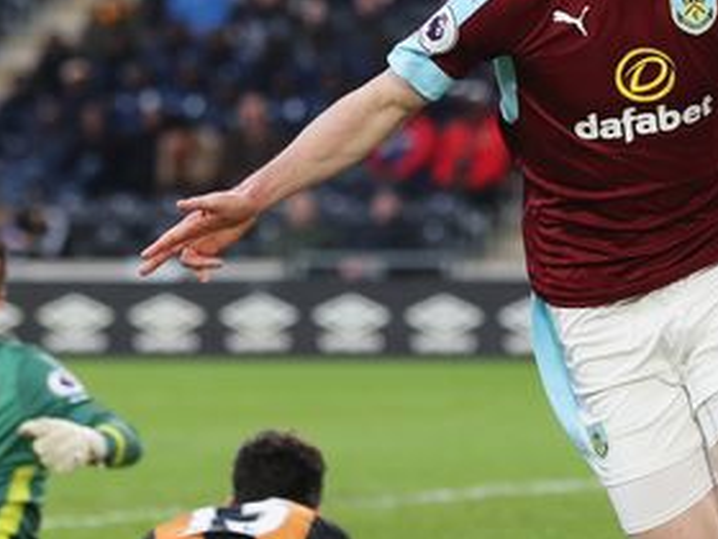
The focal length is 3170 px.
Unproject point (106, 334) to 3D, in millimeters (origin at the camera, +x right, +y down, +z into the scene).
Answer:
(-2267, 587, 28625)

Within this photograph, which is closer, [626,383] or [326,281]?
[626,383]

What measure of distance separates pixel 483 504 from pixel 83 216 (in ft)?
50.5

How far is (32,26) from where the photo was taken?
3598 centimetres

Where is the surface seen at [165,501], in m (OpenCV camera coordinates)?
(-0.96, 1.15, 15.82)

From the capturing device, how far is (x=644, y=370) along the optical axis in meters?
7.87

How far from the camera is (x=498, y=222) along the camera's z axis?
99.4 feet

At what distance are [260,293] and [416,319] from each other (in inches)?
56.8

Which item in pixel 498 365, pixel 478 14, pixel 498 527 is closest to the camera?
pixel 478 14

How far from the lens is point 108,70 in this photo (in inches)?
1274

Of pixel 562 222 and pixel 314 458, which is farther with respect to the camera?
pixel 314 458

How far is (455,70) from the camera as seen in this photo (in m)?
7.73

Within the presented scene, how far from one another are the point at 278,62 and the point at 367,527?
56.0 ft

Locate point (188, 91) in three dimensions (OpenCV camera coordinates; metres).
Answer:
(-1.69, -1.77, 31.58)

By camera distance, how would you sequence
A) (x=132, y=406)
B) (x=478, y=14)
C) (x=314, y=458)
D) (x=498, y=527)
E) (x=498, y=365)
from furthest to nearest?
1. (x=498, y=365)
2. (x=132, y=406)
3. (x=498, y=527)
4. (x=314, y=458)
5. (x=478, y=14)

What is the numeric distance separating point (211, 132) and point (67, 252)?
189 cm

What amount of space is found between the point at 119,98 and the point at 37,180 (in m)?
1.17

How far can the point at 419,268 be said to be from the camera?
29.1 meters

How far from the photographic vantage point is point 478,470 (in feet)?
57.2

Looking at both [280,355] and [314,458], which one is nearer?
[314,458]

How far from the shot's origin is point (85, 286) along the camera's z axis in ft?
93.5

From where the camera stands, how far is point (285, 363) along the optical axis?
28.2m

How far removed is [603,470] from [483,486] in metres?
8.59
